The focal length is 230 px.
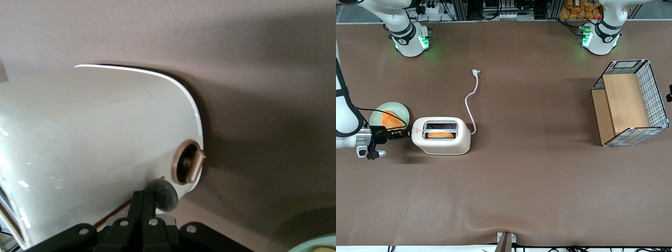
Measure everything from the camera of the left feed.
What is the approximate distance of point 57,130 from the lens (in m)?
0.131

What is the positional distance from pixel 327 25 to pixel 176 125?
0.118 metres

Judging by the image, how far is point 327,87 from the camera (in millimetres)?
152

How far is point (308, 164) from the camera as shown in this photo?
0.580 ft

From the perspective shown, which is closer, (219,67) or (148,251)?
(148,251)

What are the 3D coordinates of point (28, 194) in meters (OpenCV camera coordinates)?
(-0.073, 0.036, 0.118)

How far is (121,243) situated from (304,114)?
14.9 centimetres

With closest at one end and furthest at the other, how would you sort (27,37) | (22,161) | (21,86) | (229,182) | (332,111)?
(22,161), (332,111), (21,86), (229,182), (27,37)

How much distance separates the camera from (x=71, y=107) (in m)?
0.149

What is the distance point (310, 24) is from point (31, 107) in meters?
0.187

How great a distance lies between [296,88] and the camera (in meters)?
0.164

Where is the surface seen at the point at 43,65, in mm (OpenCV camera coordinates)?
(-232, -112, 415)

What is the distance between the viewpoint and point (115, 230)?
10.4 cm

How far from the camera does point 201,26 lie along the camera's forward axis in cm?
19.3

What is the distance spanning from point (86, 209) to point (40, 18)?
362 millimetres

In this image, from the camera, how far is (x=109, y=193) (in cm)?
14.1

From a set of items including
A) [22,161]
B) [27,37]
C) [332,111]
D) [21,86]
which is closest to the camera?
[22,161]

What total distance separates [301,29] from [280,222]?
0.161 m

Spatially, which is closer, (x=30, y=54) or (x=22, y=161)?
(x=22, y=161)

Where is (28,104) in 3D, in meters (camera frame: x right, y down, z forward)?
(-0.094, -0.015, 0.150)

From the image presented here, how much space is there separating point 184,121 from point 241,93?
0.052 metres

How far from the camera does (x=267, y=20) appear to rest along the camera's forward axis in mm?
161
